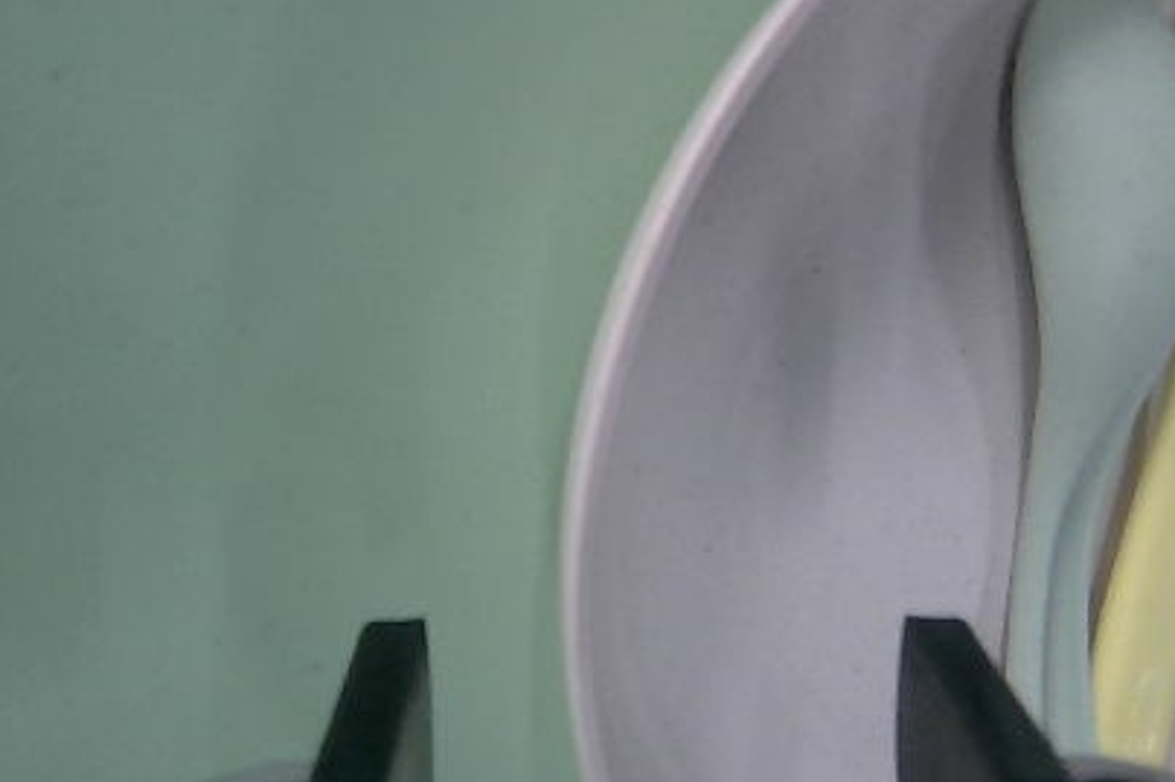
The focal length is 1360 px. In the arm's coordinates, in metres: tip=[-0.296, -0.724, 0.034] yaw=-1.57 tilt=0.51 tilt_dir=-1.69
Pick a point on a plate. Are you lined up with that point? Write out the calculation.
Plate: pixel (809, 396)
Where the gripper would land: (568, 608)
Offset right in the picture ≈ 0.042 m
Offset up in the picture ≈ 0.022 m
Picture right, in the arm's axes = (cos(yaw), sin(yaw)) = (cos(-1.57), sin(-1.57)) = (0.001, -1.000)
Picture up, in the arm's axes = (-sin(yaw), cos(yaw)) = (1.000, 0.001)
Move = offset right * picture right + offset up * picture up = 0.042 * (0.001, -1.000) + 0.022 * (1.000, 0.001) = (0.022, -0.042) m
Goal = tip + move = (-0.296, -0.724) + (0.022, -0.042) = (-0.274, -0.766) m
Length of the move = sqrt(0.022^2 + (-0.042)^2) = 0.047 m
Lined up (within 0.02 m)? 0.047 >= 0.02, so no
